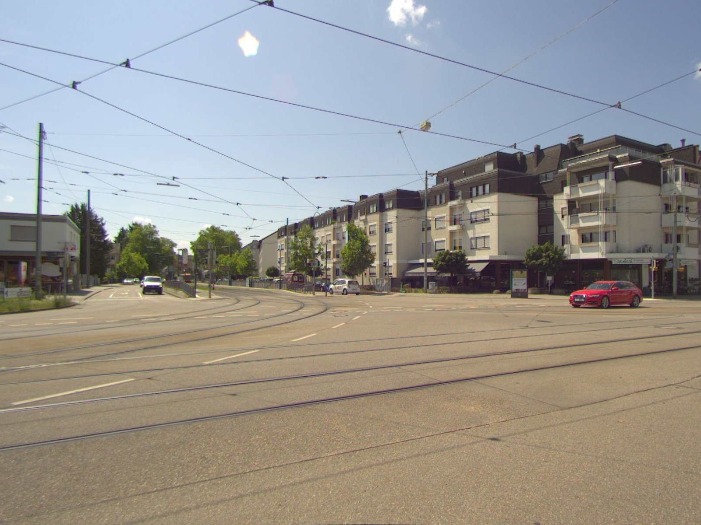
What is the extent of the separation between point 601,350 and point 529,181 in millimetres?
42103

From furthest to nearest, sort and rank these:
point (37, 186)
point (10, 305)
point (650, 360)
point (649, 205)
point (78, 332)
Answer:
point (649, 205)
point (37, 186)
point (10, 305)
point (78, 332)
point (650, 360)

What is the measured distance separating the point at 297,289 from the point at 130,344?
34.9 metres

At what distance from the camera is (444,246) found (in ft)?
166

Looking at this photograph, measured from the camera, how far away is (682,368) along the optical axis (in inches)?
270

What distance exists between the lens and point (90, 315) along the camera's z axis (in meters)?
17.5

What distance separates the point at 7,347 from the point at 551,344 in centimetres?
1184

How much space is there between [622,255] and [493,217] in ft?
40.3

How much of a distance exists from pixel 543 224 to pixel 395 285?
56.8ft

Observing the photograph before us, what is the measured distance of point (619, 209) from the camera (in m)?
38.3

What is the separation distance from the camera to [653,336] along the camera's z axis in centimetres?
1068

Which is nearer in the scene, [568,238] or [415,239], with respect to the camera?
[568,238]

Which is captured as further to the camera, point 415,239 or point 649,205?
point 415,239

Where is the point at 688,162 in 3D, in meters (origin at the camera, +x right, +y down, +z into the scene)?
(33.28, -9.45, 40.99)

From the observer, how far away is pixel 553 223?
44.7m

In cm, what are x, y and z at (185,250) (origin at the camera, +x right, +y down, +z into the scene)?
(-1668, -112, 4476)

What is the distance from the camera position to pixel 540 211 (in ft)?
151

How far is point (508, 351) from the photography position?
8.67m

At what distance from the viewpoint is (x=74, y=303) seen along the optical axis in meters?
27.8

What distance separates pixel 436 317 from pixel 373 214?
4434 centimetres

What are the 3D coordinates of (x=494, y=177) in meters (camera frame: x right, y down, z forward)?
(15.03, -8.52, 44.41)

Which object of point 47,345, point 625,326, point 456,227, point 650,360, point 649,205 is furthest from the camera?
point 456,227

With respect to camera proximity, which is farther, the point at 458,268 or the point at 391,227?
the point at 391,227
